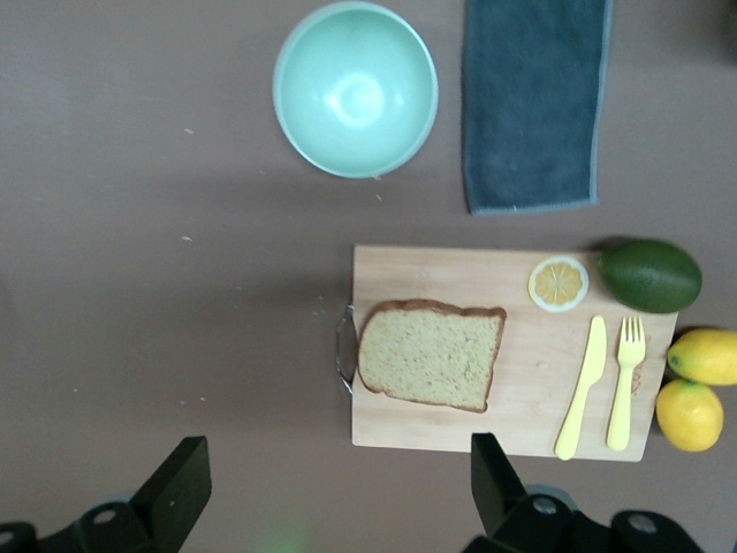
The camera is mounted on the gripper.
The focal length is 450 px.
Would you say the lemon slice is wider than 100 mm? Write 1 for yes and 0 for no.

0

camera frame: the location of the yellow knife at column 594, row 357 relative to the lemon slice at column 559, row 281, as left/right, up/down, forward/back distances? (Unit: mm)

48 mm right; 80 mm down; 23 mm forward

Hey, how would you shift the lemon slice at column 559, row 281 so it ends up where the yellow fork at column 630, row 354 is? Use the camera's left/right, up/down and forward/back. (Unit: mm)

79 mm right; 74 mm down; 12 mm forward

